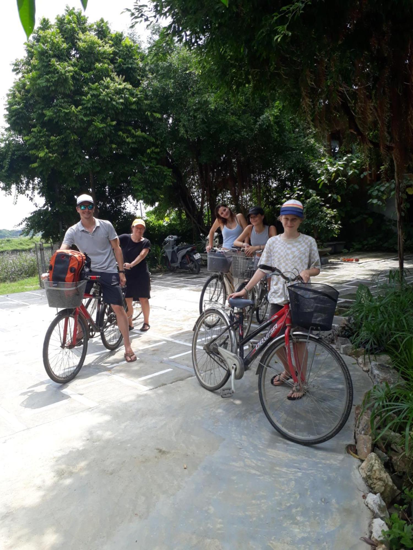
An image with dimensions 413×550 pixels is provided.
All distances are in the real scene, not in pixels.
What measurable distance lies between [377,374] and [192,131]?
1097 cm

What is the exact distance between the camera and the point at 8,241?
32.8m

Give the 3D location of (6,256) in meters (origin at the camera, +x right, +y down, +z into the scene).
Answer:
(-7.31, -0.68, 17.34)

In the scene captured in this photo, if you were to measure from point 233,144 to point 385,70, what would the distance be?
9.95 meters

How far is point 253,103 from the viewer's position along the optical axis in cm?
780

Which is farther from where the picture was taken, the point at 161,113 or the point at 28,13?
the point at 161,113

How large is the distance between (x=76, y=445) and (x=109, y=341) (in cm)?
230

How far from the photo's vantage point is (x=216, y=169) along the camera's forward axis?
15.9 metres

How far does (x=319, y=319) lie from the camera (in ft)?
10.7

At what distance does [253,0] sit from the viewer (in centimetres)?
464

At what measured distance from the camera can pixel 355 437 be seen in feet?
10.7

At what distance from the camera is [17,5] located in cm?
120

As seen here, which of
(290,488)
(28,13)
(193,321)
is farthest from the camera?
(193,321)

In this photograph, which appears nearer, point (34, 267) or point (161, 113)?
point (161, 113)

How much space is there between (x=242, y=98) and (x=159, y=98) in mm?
5942

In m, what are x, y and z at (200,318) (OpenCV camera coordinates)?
(-0.05, 0.40, 4.38)

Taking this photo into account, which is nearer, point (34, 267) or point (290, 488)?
point (290, 488)

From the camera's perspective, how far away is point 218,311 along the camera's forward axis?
4.19m

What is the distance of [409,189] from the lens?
708 centimetres

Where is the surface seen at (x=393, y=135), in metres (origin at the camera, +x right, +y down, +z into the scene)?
(2.12, -1.58, 5.38)

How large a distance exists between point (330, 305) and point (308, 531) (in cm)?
140

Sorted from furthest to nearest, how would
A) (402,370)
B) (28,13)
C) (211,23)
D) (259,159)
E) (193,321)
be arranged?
(259,159) > (193,321) > (211,23) > (402,370) > (28,13)

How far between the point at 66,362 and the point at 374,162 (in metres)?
5.26
